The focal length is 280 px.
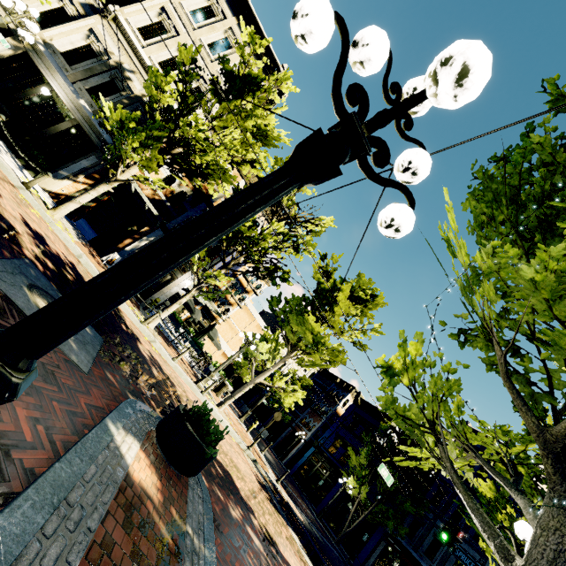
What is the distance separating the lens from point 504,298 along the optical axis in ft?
9.23

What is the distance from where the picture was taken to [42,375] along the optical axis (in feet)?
10.7

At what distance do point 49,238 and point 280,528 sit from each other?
10977 mm

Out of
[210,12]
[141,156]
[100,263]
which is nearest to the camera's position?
[141,156]

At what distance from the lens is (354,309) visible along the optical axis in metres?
14.7

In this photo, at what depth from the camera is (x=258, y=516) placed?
23.9 ft

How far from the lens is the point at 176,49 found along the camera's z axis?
1477 centimetres

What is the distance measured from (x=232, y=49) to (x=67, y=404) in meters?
19.3

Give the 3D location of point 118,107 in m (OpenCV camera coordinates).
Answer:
(-5.62, -6.01, 9.70)

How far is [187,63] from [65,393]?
1147cm

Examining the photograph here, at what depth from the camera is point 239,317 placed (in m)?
37.6

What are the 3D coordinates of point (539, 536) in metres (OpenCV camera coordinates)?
(1.89, 1.87, 2.09)

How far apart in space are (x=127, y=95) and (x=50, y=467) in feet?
55.5

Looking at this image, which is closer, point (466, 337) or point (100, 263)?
point (466, 337)

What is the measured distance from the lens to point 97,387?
4.26 meters

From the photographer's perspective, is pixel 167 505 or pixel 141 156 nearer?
pixel 167 505

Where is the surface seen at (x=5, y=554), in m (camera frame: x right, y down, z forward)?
(-1.48, 1.45, 1.51)

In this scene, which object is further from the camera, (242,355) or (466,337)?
(242,355)

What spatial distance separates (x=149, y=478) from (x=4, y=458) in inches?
72.8

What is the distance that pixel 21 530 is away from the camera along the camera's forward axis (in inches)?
65.9

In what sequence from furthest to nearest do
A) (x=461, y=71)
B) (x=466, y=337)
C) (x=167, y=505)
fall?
(x=167, y=505) → (x=466, y=337) → (x=461, y=71)

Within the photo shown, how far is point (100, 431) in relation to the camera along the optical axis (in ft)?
10.4

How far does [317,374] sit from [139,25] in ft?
129
